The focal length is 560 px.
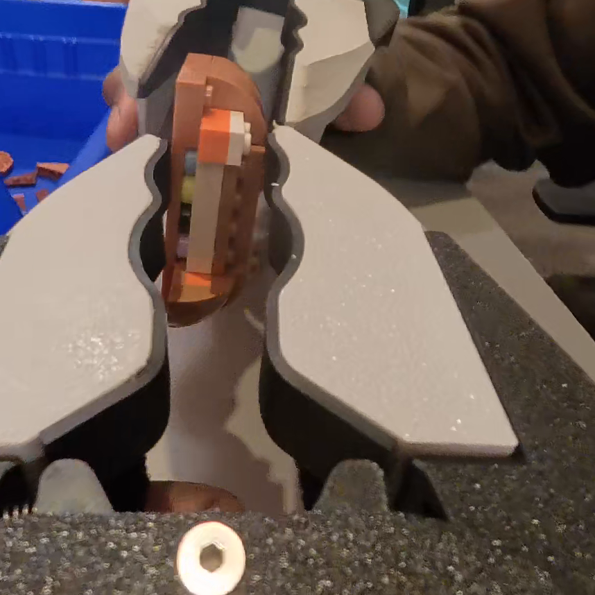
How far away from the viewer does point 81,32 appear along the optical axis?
1.118 feet

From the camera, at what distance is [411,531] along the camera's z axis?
60 mm

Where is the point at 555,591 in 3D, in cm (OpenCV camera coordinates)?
(2.1, 2.3, 5.8)

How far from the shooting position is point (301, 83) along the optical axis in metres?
0.15

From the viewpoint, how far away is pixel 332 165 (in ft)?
0.36

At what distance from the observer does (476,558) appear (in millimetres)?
59

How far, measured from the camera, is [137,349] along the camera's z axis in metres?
0.07

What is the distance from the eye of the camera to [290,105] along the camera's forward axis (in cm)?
14.2

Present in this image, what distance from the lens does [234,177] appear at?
12.3cm

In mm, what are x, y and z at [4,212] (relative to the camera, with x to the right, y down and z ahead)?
(-116, -35, 201)

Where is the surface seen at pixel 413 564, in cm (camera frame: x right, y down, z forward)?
(0.9, 2.2, 5.8)

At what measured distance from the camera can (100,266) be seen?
8.5 cm
